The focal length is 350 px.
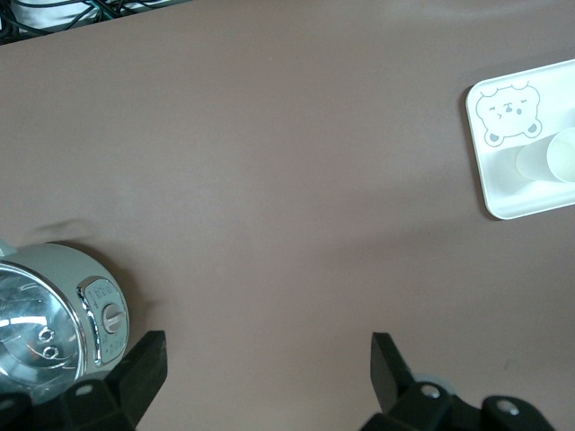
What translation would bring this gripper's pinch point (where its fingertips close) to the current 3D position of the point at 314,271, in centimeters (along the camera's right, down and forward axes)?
(5.0, 2.2, 39.9)

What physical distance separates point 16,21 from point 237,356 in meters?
0.65

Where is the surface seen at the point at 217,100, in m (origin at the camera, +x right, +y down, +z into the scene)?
(-0.114, -0.187, 0.545)

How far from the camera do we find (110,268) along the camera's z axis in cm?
56.2

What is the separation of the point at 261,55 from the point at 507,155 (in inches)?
16.50

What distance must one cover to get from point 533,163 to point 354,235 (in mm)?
280

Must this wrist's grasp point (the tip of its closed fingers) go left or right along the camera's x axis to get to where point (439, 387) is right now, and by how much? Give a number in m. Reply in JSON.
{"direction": "right", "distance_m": 0.056}

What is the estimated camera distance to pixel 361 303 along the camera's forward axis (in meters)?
0.57

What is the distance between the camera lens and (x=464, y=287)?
56.5 cm

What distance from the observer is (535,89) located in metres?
0.54

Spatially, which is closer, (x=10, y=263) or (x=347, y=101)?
(x=10, y=263)

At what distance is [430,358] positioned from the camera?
57.2 cm

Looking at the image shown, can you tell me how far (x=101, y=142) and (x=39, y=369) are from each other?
35.2 cm

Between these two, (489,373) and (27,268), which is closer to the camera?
(27,268)

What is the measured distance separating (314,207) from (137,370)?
1.477ft

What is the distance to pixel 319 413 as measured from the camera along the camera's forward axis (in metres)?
0.58

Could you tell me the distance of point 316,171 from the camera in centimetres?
55.3

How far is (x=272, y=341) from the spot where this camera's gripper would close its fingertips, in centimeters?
42.9

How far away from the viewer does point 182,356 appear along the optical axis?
0.57m

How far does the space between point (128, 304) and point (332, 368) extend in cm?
35.2

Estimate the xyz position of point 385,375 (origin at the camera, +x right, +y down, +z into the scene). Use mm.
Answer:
(35, 57, 127)

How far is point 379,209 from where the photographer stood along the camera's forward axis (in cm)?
55.7

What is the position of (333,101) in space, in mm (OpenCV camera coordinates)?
(68, -186, 546)

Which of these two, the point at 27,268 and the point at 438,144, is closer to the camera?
the point at 27,268

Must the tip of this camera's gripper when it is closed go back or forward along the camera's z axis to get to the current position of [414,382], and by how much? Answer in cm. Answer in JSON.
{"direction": "back", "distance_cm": 5.0}
